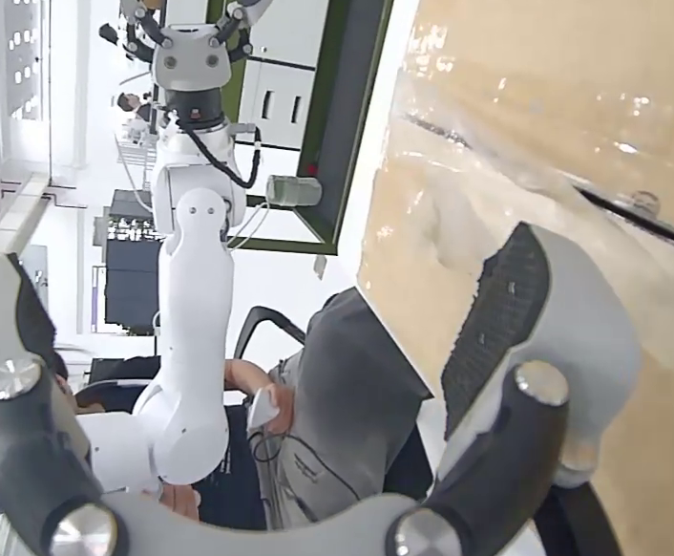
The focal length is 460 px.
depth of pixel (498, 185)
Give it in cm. 19.1cm
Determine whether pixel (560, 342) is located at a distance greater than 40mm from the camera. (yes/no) yes
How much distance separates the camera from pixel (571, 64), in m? 0.157m
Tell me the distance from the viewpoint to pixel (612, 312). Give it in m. 0.086m
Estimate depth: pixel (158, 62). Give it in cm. 37.8cm
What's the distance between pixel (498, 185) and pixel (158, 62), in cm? 33.5cm
